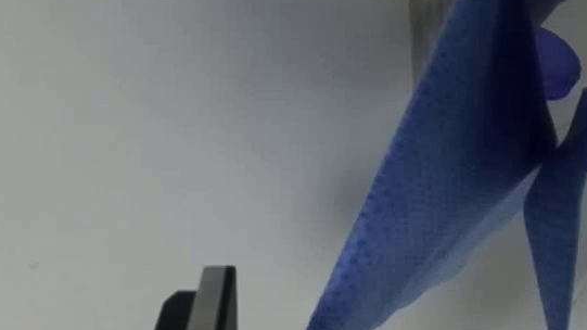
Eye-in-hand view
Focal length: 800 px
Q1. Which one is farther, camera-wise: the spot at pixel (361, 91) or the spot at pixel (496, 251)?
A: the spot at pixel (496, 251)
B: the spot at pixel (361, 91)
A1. A: the spot at pixel (496, 251)

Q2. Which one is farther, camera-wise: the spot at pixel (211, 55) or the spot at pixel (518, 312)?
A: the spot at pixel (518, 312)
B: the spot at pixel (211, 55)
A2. A: the spot at pixel (518, 312)

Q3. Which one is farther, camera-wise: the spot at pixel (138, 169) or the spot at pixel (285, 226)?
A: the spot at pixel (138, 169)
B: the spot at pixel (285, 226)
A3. B: the spot at pixel (285, 226)

